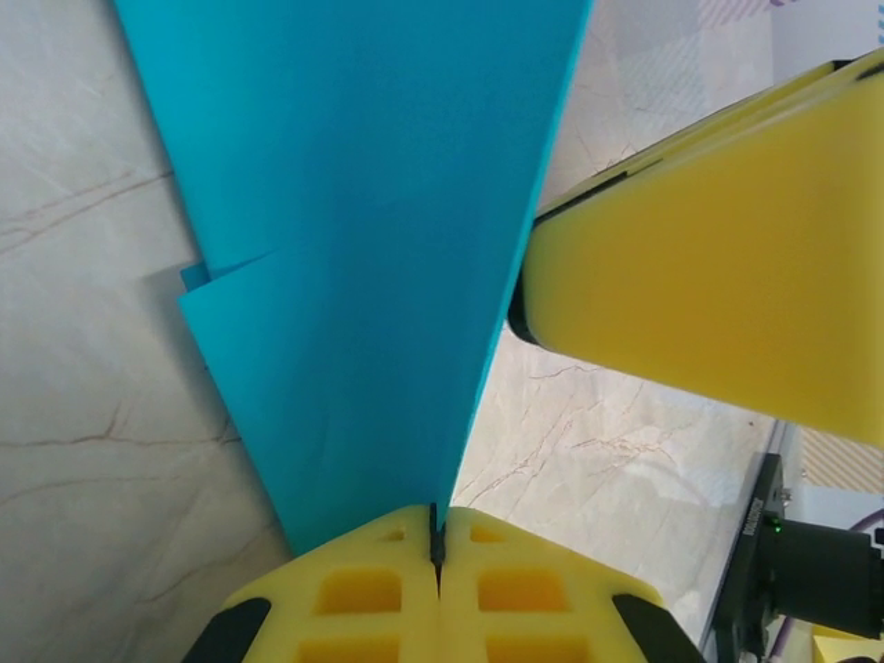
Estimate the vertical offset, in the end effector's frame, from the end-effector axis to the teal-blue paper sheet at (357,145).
2.5 inches up

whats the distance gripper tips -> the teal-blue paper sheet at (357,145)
2.5 inches

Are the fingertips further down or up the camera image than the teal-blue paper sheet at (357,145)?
down

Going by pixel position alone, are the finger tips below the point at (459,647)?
no

